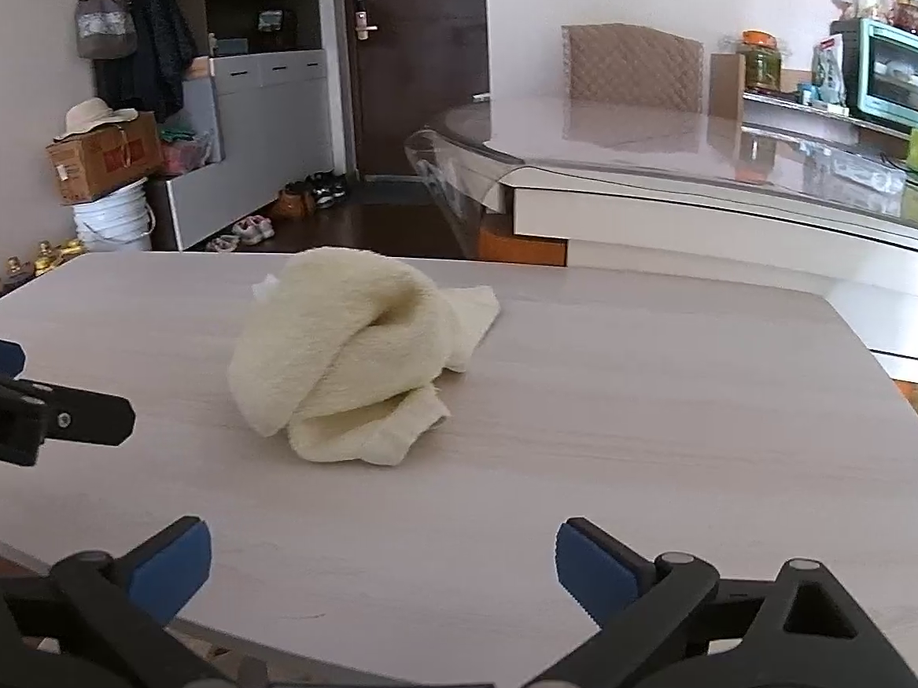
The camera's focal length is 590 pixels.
Confirm or deny: the towel is wider than 2in. Return a boolean.
true
Give me the depth of the towel. [inches]
9.9in
